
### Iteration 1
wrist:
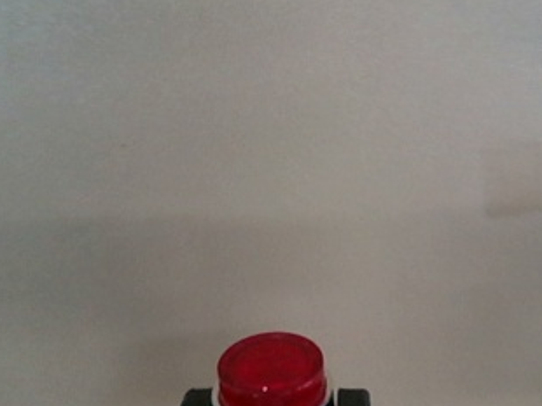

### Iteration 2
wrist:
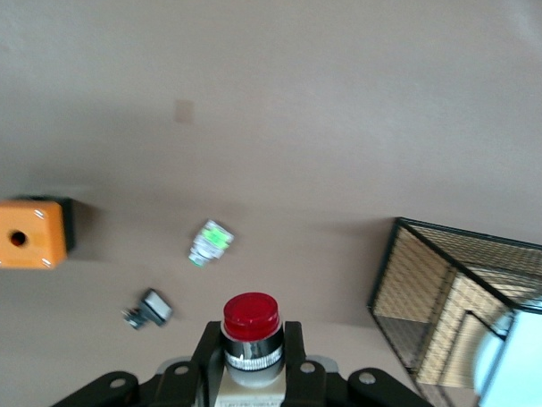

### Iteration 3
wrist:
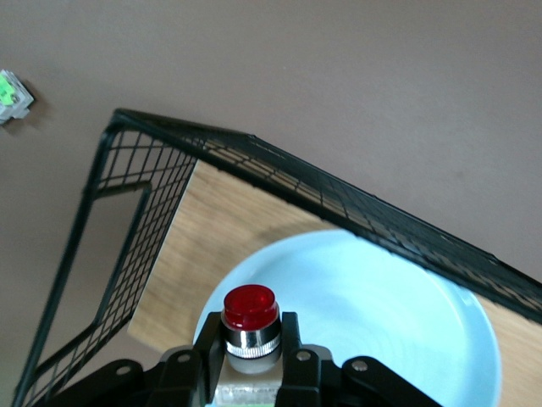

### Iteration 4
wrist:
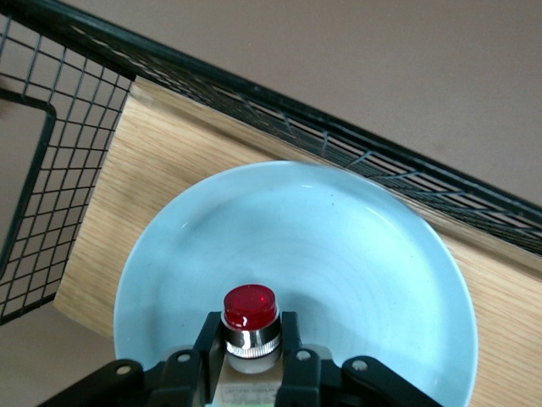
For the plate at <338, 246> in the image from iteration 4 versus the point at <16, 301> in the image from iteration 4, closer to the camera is the plate at <338, 246> in the image from iteration 4.
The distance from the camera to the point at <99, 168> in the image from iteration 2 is 18.4 in.
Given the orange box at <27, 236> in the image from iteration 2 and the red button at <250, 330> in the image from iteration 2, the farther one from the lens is the orange box.
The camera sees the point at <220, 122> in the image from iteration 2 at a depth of 18.2 in.
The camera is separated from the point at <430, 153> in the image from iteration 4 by 12.5 in.
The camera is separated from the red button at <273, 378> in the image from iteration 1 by 5.5 in.
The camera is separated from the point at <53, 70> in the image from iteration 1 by 10.3 in.
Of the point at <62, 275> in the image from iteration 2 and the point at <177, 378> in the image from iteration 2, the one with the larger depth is the point at <62, 275> in the image from iteration 2.
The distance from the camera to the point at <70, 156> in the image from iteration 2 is 18.1 in.
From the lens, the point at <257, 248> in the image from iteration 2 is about 20.2 in away.
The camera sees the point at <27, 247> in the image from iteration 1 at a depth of 11.2 in.
